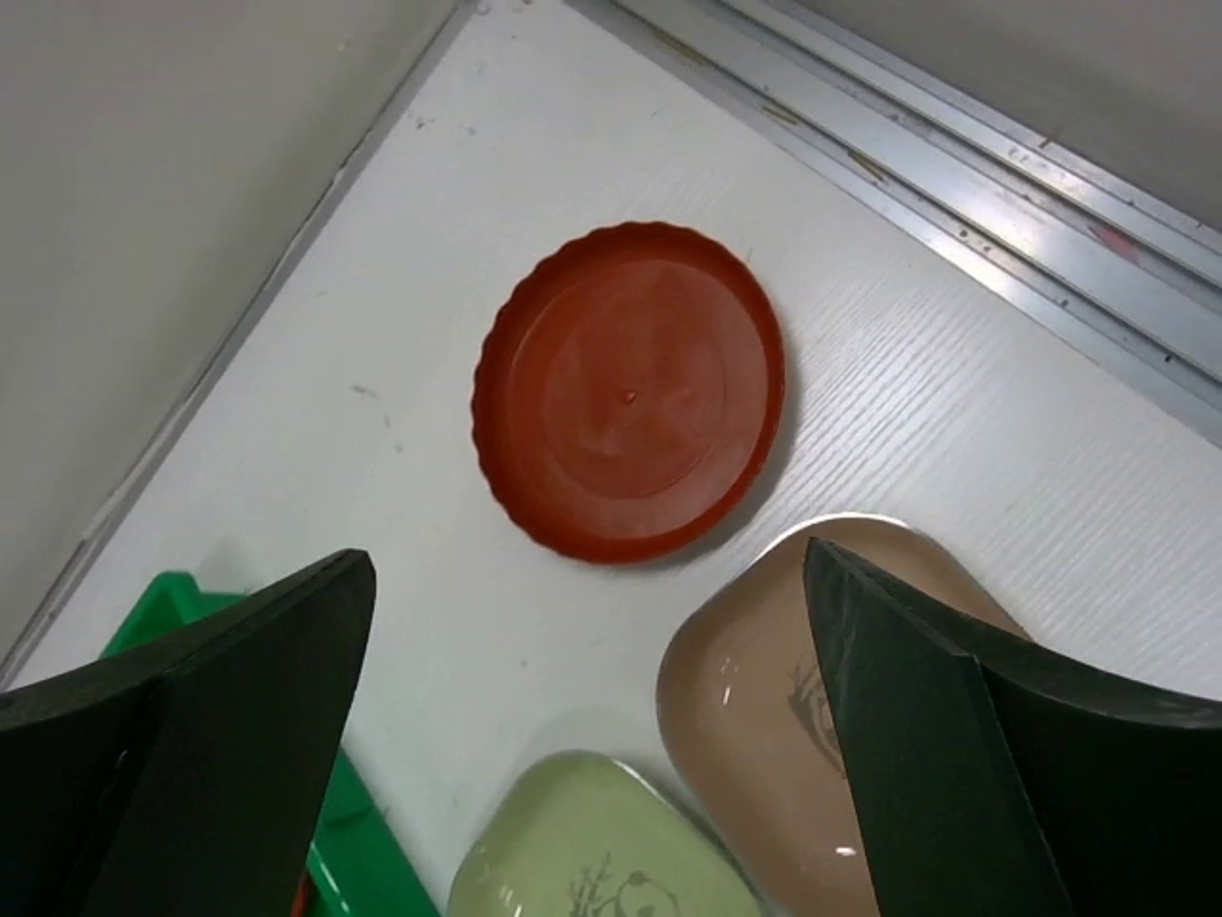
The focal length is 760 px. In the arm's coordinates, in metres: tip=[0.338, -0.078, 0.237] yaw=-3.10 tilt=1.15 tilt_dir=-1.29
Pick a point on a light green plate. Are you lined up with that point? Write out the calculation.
Light green plate: pixel (583, 841)
Spot straight below the gripper: (829, 595)
Gap right in the image ≈ -0.125 m
Gap up in the image ≈ -0.113 m
Image right, in the arm's axes = (cos(yaw), sin(yaw)) = (cos(-3.10), sin(-3.10)) = (-0.999, -0.042)
Image up, in the arm's axes = (-sin(yaw), cos(yaw)) = (0.042, -0.999)
Move = gap right × image right + gap up × image up = -0.125 × (-0.999, -0.042) + (-0.113) × (0.042, -0.999) = (0.120, 0.118) m
New position = tip + move = (0.338, -0.078) + (0.120, 0.118) = (0.458, 0.040) m
Length of the move = √(0.120² + 0.118²) = 0.168 m
Lined up (within 0.02 m)? 0.168 ≥ 0.02, so no
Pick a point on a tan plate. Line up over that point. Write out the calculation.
Tan plate: pixel (745, 721)
Spot straight below the gripper: (829, 595)
Gap right in the image ≈ -0.040 m
Gap up in the image ≈ -0.053 m
Image right, in the arm's axes = (cos(yaw), sin(yaw)) = (cos(-3.10), sin(-3.10)) = (-0.999, -0.042)
Image up, in the arm's axes = (-sin(yaw), cos(yaw)) = (0.042, -0.999)
Move = gap right × image right + gap up × image up = -0.040 × (-0.999, -0.042) + (-0.053) × (0.042, -0.999) = (0.038, 0.055) m
New position = tip + move = (0.338, -0.078) + (0.038, 0.055) = (0.376, -0.023) m
Length of the move = √(0.038² + 0.055²) = 0.067 m
Lined up before moving (within 0.02 m)? 0.067 ≥ 0.02, so no
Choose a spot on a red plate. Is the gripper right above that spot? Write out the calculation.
Red plate: pixel (625, 405)
Spot straight below the gripper: (829, 595)
Gap right in the image ≈ -0.095 m
Gap up in the image ≈ 0.099 m
Image right, in the arm's axes = (cos(yaw), sin(yaw)) = (cos(-3.10), sin(-3.10)) = (-0.999, -0.042)
Image up, in the arm's axes = (-sin(yaw), cos(yaw)) = (0.042, -0.999)
Move = gap right × image right + gap up × image up = -0.095 × (-0.999, -0.042) + 0.099 × (0.042, -0.999) = (0.099, -0.095) m
New position = tip + move = (0.338, -0.078) + (0.099, -0.095) = (0.437, -0.173) m
Length of the move = √(0.099² + (-0.095)²) = 0.137 m
Lined up (within 0.02 m)? 0.137 ≥ 0.02, so no
